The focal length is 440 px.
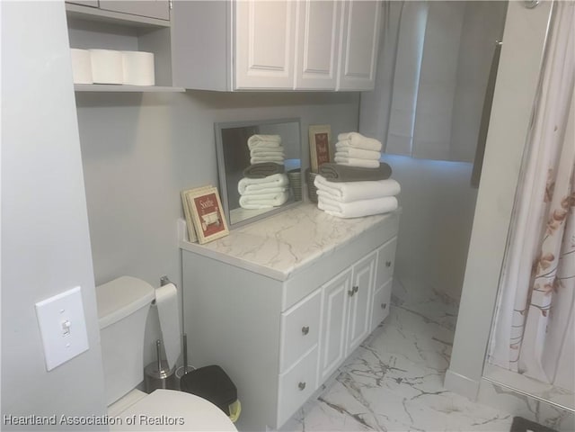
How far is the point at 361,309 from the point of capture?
2211 millimetres

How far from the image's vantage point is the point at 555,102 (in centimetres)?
170

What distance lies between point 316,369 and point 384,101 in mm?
1686

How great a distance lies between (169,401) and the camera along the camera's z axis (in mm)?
1461

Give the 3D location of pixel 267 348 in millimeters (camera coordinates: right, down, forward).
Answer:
(-76, 499, 1646)

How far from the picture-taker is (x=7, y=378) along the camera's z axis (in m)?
0.63

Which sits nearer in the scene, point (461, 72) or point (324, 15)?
point (324, 15)

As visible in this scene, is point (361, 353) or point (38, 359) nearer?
point (38, 359)

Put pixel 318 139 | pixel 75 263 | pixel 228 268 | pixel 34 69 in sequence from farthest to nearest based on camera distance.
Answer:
pixel 318 139 → pixel 228 268 → pixel 75 263 → pixel 34 69

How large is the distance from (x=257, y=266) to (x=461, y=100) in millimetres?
1636

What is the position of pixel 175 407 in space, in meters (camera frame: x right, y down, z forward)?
(-0.37, 0.63, 1.44)

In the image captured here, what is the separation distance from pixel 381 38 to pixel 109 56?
6.25 ft

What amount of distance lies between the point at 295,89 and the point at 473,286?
1197 millimetres

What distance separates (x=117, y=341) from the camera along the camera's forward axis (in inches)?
55.0

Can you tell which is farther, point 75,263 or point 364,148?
point 364,148

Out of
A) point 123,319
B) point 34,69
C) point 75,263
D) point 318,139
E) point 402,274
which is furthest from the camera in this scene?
point 402,274

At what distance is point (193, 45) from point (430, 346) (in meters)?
2.03

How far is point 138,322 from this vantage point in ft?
4.80

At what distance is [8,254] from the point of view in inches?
23.7

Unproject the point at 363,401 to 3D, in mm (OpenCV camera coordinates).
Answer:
(359, 877, 2064)

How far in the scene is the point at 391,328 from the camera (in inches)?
107

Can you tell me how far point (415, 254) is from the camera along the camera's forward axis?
298cm

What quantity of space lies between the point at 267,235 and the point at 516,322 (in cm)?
119
